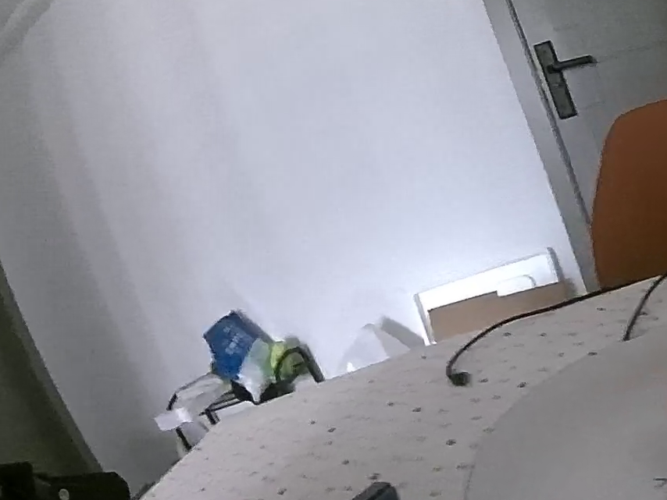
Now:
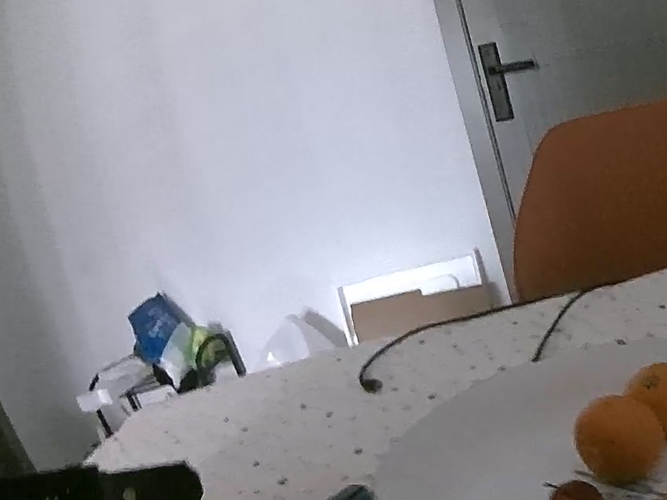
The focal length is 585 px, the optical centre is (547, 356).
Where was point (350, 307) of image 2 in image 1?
[427, 313]
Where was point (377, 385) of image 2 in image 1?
[466, 378]
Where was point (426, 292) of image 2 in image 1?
[503, 293]
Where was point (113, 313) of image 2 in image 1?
[188, 335]
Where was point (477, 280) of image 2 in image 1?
[553, 278]
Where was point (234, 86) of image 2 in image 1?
[293, 104]
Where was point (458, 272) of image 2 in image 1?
[533, 272]
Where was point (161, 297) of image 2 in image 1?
[236, 315]
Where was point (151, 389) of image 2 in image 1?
[230, 405]
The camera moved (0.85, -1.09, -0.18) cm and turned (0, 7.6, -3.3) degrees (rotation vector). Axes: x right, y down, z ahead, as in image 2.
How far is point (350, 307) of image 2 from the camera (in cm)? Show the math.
In image 1: (427, 313)
Lens distortion: too large to triangulate
Estimated depth ≈ 172.9 cm
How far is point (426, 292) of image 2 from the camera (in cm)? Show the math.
In image 1: (503, 293)
Lens distortion: small
With the camera's turn undone = (503, 293) rotated by (0, -7.6, 3.3) degrees = (428, 287)
Shift in y = 287 - 292 = -5 px, too small to triangulate
Estimated depth ≈ 172.0 cm
